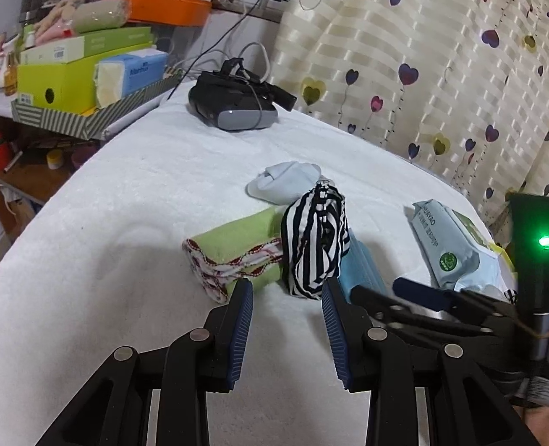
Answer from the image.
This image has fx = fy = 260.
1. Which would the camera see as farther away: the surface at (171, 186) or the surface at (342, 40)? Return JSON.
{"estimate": "surface at (342, 40)"}
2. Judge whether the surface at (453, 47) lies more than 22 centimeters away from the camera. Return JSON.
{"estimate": true}
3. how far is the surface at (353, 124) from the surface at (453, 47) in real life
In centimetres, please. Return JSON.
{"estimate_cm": 39.2}
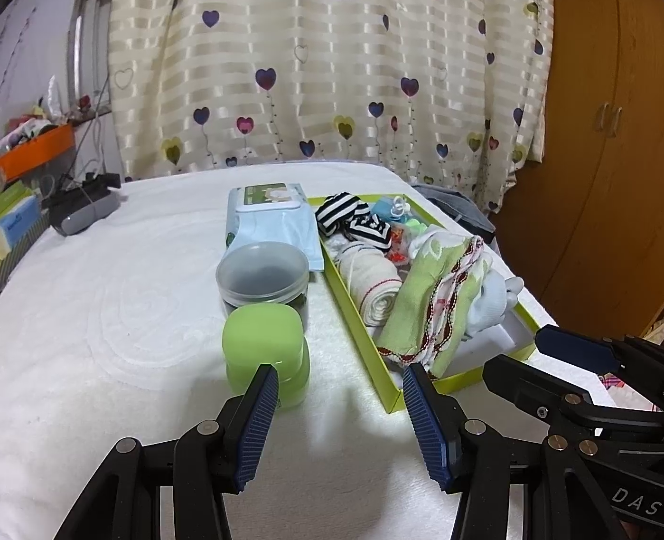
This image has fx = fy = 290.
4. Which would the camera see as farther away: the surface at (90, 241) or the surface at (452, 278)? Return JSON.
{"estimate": "surface at (90, 241)"}
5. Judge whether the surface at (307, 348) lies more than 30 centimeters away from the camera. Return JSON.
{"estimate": false}
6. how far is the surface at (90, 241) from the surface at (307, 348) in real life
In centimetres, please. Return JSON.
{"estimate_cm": 41.5}
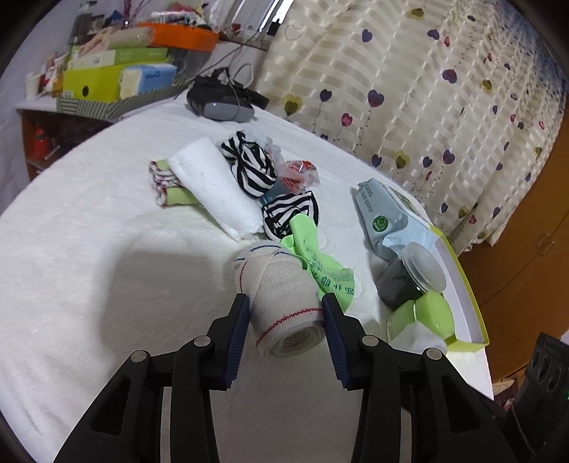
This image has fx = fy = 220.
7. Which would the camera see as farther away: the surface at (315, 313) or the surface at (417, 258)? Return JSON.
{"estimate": "surface at (417, 258)"}
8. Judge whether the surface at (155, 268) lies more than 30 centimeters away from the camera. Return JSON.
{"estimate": false}
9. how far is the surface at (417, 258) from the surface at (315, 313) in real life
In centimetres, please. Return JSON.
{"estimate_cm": 16.1}
